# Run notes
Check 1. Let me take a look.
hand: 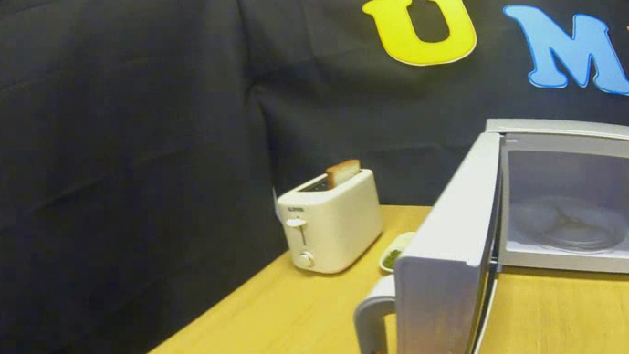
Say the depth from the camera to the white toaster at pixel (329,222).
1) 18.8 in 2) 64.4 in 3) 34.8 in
1) 18.8 in
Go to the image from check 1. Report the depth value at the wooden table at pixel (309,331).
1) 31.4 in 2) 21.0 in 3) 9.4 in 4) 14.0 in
4) 14.0 in
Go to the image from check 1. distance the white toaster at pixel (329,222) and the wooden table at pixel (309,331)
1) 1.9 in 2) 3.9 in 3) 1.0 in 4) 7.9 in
4) 7.9 in
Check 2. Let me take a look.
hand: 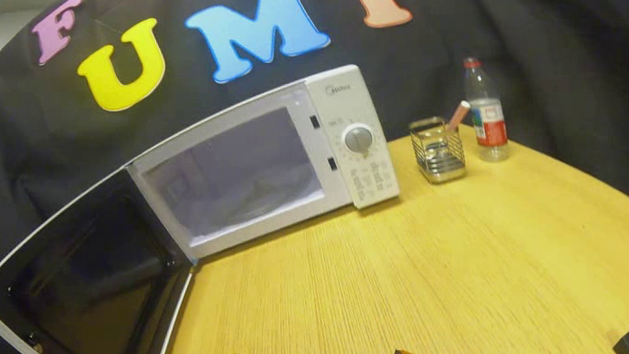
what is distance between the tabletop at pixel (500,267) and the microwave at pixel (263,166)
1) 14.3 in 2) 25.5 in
1) 14.3 in
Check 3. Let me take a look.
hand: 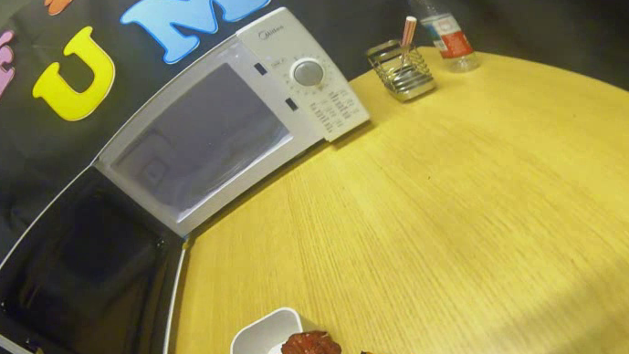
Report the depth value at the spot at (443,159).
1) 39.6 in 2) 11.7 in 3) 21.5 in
2) 11.7 in
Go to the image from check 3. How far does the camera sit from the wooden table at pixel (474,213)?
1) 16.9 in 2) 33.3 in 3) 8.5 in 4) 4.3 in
3) 8.5 in
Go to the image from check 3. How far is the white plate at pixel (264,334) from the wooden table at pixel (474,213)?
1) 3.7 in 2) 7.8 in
2) 7.8 in
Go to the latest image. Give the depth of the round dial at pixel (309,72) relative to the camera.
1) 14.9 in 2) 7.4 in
1) 14.9 in
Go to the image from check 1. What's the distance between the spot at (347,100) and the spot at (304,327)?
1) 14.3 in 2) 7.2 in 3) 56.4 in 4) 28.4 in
4) 28.4 in
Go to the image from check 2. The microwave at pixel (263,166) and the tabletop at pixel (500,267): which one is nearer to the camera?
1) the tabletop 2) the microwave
1) the tabletop
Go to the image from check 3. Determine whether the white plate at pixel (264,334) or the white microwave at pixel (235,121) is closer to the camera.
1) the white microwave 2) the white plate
2) the white plate
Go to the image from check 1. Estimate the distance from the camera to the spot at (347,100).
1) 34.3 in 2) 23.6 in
1) 34.3 in
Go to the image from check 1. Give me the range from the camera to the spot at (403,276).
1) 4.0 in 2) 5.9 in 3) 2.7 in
1) 4.0 in
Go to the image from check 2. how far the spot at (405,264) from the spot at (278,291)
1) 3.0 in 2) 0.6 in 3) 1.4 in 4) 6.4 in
4) 6.4 in
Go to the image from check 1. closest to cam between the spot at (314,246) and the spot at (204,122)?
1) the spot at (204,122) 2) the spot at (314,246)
2) the spot at (314,246)
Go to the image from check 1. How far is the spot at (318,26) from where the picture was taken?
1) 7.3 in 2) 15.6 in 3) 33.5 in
3) 33.5 in
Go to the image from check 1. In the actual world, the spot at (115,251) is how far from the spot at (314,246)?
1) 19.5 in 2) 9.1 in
1) 19.5 in
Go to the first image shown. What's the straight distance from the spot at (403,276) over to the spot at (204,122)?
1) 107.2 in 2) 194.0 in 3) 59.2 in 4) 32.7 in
4) 32.7 in
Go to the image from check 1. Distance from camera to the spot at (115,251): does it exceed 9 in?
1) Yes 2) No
1) Yes
